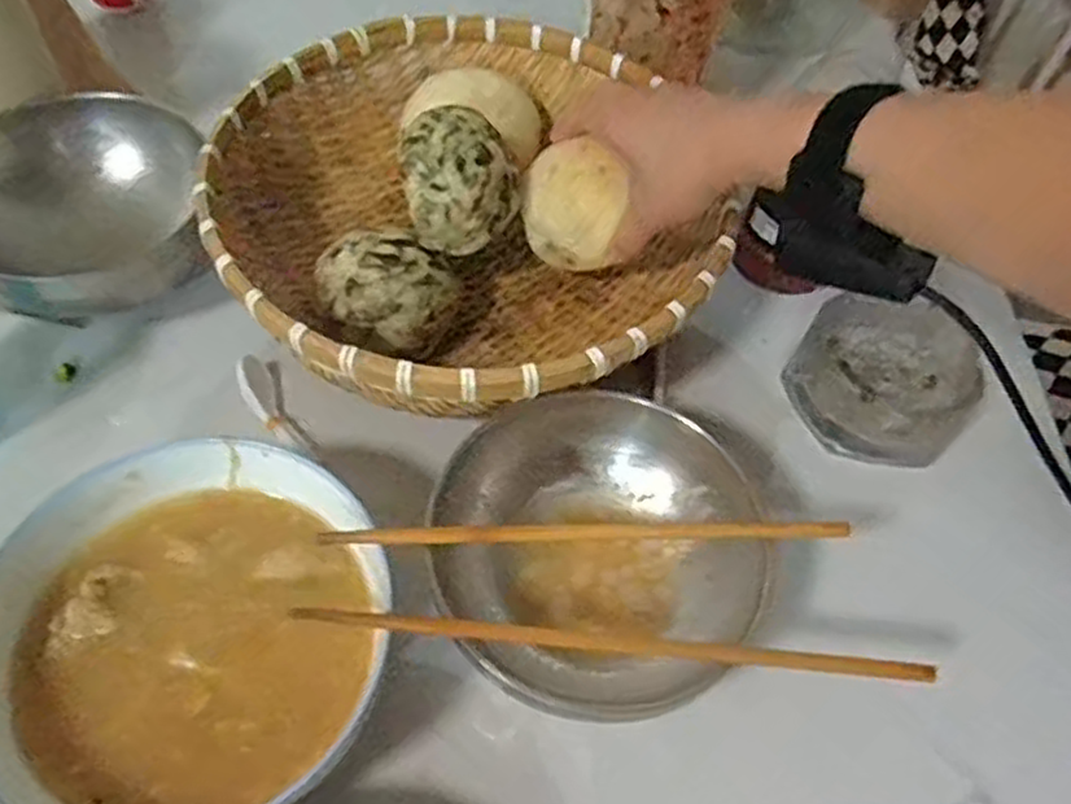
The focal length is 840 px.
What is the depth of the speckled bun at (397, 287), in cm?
49.0
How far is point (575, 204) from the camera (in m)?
0.481
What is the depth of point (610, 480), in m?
0.378
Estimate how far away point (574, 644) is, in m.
0.346
